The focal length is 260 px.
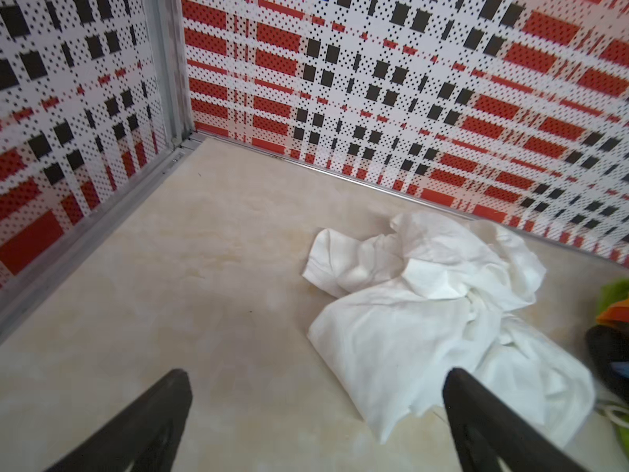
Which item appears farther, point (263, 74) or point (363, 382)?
point (263, 74)

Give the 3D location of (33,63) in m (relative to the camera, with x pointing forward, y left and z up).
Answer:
(0.262, 0.280, 0.161)

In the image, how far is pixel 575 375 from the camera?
0.234m

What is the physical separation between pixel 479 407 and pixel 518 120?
1.696ft

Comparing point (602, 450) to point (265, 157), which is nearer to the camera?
point (602, 450)

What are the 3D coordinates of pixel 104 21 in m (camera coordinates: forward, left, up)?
(0.323, 0.259, 0.247)

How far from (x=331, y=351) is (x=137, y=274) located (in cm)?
22.1

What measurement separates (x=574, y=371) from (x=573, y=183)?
1.364 feet

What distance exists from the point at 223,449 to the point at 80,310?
181 millimetres

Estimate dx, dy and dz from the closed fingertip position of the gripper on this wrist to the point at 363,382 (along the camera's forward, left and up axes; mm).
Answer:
(131, -42, -65)

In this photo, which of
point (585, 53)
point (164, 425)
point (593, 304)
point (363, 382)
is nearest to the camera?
point (164, 425)

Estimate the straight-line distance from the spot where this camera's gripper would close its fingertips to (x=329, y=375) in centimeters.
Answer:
18.9

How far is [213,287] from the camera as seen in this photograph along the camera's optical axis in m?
0.299

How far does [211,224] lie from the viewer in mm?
357

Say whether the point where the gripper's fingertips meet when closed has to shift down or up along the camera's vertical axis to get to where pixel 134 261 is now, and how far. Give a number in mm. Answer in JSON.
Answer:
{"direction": "up", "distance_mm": 23}

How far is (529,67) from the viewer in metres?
0.386

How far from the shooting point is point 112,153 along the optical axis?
39.3 centimetres

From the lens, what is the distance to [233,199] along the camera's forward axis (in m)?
0.397

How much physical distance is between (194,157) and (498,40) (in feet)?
1.596

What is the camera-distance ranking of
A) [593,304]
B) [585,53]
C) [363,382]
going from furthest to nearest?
[593,304] > [585,53] > [363,382]

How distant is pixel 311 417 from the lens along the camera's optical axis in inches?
9.39

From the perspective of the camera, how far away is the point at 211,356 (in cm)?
25.2

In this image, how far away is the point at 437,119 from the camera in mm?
458

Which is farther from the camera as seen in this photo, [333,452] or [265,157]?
[265,157]

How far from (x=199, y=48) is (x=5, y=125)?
0.283 metres

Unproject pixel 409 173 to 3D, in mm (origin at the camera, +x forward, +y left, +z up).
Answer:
(537, -194, 119)

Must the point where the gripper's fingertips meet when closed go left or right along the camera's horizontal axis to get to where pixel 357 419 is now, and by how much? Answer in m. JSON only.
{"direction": "right", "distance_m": 0.041}
